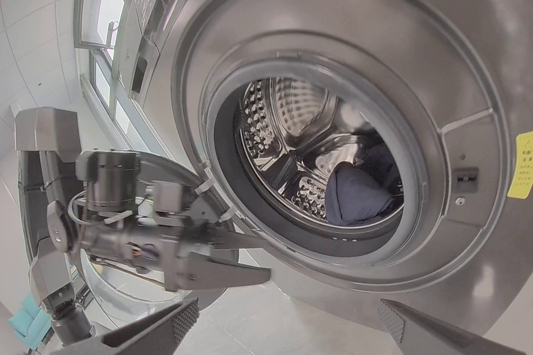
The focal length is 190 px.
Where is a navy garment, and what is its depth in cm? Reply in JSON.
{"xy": [356, 197], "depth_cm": 35.6}
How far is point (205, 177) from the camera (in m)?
0.381
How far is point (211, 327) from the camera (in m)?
0.686
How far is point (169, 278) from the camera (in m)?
0.145
